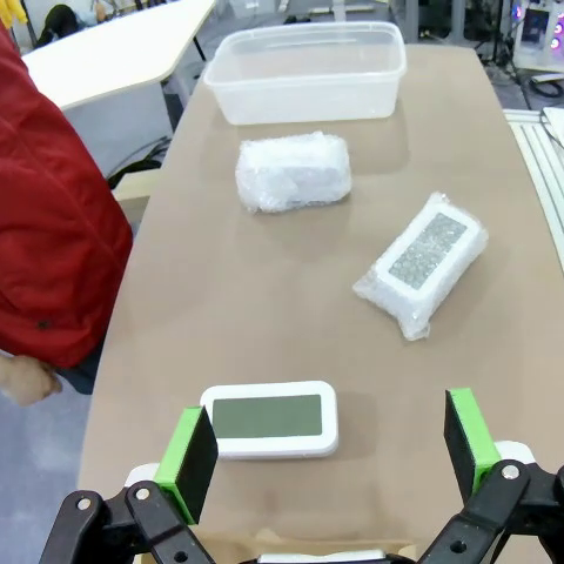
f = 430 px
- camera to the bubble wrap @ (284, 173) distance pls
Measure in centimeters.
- approximately 53.3 cm
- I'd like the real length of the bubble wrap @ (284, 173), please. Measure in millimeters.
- approximately 150 mm
